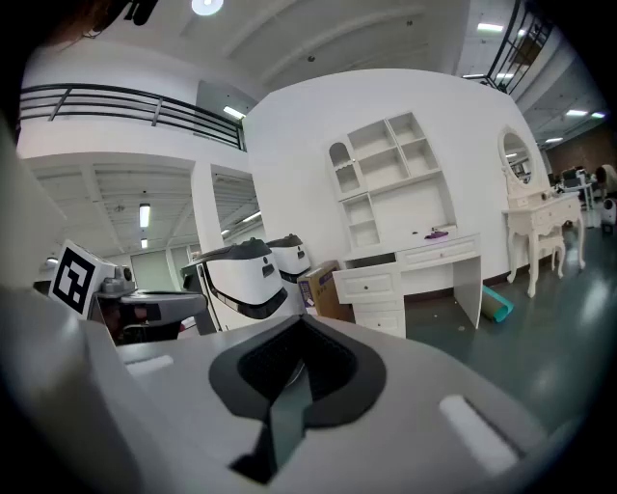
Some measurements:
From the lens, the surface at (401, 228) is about 52.2 in away.
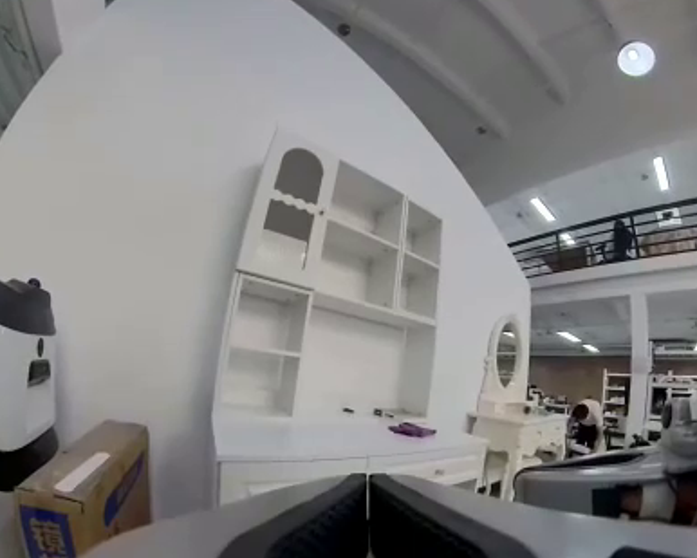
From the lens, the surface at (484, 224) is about 88.6 in away.
